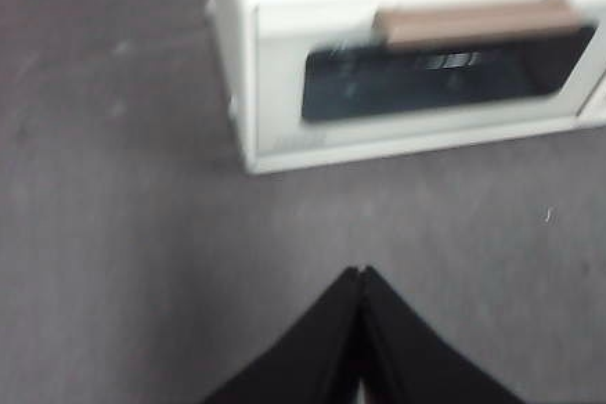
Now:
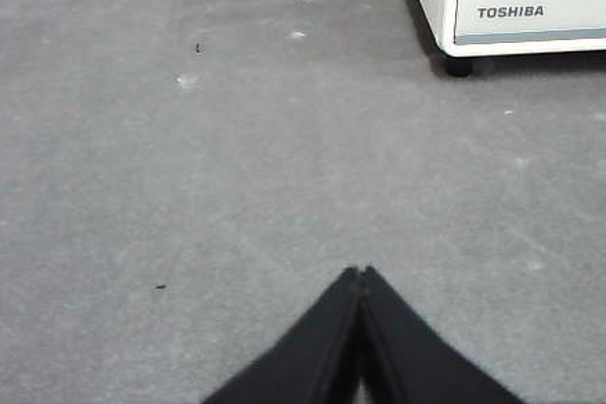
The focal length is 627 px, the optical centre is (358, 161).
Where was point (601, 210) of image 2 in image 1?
hidden
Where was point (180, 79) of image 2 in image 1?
[12, 186]
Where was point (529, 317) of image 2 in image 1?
out of view
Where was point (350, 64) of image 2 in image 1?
[169, 152]
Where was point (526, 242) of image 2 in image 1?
hidden
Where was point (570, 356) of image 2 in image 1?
out of view
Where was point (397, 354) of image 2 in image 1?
on the gripper
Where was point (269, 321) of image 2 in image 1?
out of view
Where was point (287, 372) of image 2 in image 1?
on the gripper
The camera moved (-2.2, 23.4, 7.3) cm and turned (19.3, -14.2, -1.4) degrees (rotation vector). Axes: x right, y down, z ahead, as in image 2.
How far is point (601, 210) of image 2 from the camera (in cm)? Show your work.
Same point in image 1: hidden, so can't triangulate
Depth by eye ≈ 31.1 cm
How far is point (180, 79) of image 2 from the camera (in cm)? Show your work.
Same point in image 1: (12, 186)
Lens distortion: small
Corrected for the turn = (12, 186) rotated by (-19.3, 14.2, 1.4) degrees = (176, 389)
Disparity in y = 389 − 79 = 310 px
Pixels from centre = 389 − 161 = 228 px
Depth = (focal length × move down − pixels from centre × move ahead) ÷ disparity = (627 × 23.4 − 228 × 7.3) ÷ 310 = (14671.8 − 1664.4) ÷ 310 = 13007.4 ÷ 310 = 42.0 cm
